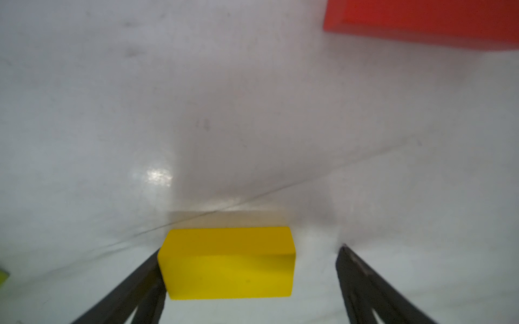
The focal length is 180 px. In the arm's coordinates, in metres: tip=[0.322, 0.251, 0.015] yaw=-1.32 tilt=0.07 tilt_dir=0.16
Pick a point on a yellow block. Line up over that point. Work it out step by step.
Yellow block: pixel (213, 262)
Going straight down, the gripper lands at: (251, 257)
Gap right in the image: about -0.017 m
Gap up in the image: about 0.011 m (measured parallel to the ground, though from here the point appears below the landing spot)
Image right, in the arm's axes = (cos(yaw), sin(yaw)) = (cos(-1.32), sin(-1.32)) = (0.248, -0.969)
Image up, in the arm's axes = (-sin(yaw), cos(yaw)) = (0.969, 0.248)
Move = gap right * image right + gap up * image up = -0.017 * (0.248, -0.969) + 0.011 * (0.969, 0.248) = (0.006, 0.019) m
Target = tip + move = (0.322, 0.251) + (0.006, 0.019) = (0.328, 0.270) m
Length of the move = sqrt(0.006^2 + 0.019^2) = 0.01992 m
Lined up already (within 0.02 m)? 0.01992 < 0.02, so yes
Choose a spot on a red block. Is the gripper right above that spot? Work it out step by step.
Red block: pixel (444, 28)
Going straight down, the gripper lands at: (251, 257)
Gap right in the image: about 0.052 m
Gap up in the image: about 0.093 m
Image right, in the arm's axes = (cos(yaw), sin(yaw)) = (cos(-1.32), sin(-1.32)) = (0.248, -0.969)
Image up, in the arm's axes = (-sin(yaw), cos(yaw)) = (0.969, 0.248)
Move = gap right * image right + gap up * image up = 0.052 * (0.248, -0.969) + 0.093 * (0.969, 0.248) = (0.103, -0.027) m
Target = tip + move = (0.322, 0.251) + (0.103, -0.027) = (0.425, 0.224) m
Length of the move = sqrt(0.103^2 + (-0.027)^2) = 0.106 m
Lined up (within 0.02 m)? 0.106 >= 0.02, so no
